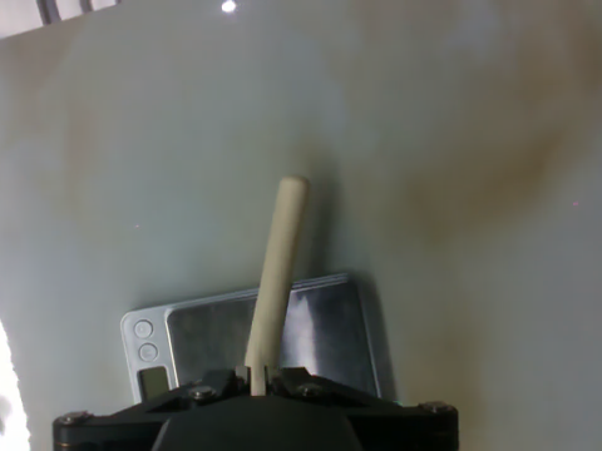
The distance between the lens and the spot at [442, 226] is 30 centimeters.
The depth of the spot at [162, 123] is 29 centimeters.
Taking depth into account, the spot at [285, 239] and the spot at [213, 350] are 7 centimeters apart.
The depth of the spot at [179, 267] is 30 centimeters.
The distance between the lens and the spot at [285, 239] is 27 centimeters.
